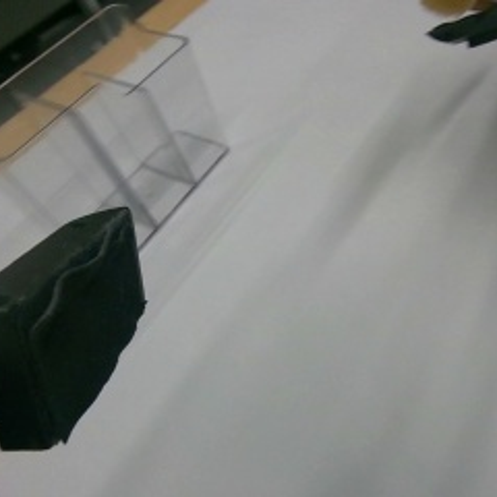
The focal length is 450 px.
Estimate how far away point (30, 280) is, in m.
0.07
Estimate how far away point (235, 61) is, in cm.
40.9
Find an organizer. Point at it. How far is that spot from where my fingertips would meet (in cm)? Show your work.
Where the fingertips would meet: at (328, 229), depth ≈ 10.8 cm
Organizer: at (96, 133), depth ≈ 23.6 cm
Forward = object depth - fingertip depth = 23.6 - 10.8 = 12.8 cm
Right of the fingertips ≈ -11.7 cm
Down from the fingertips ≈ -5.6 cm
Distance = √(forward² + right² + down²) = √(12.8² + (-11.7)² + (-5.6)²) = 18.2 cm
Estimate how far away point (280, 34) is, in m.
0.42
